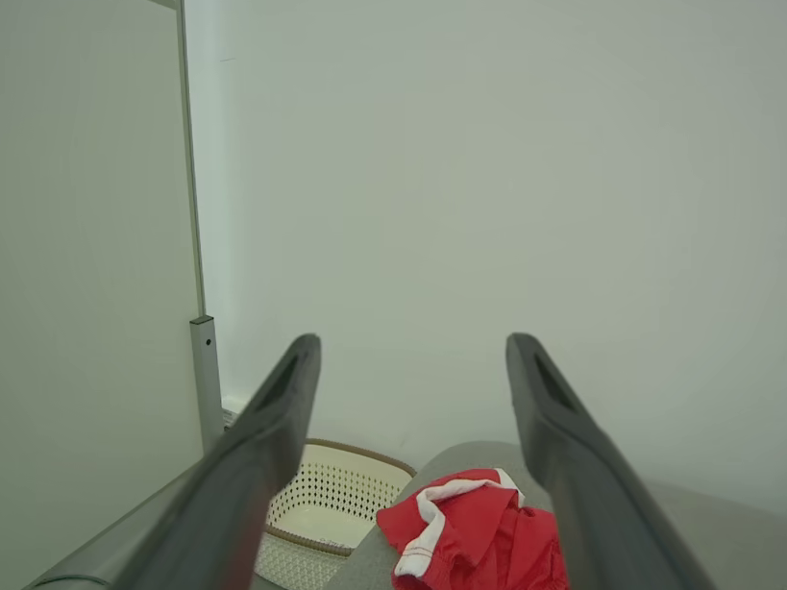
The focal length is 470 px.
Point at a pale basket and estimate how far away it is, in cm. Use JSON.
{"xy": [351, 480], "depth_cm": 81.3}
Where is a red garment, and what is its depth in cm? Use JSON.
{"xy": [479, 577], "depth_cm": 31.9}
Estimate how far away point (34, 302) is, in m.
0.587
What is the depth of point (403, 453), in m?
0.781
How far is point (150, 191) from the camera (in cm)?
71.6
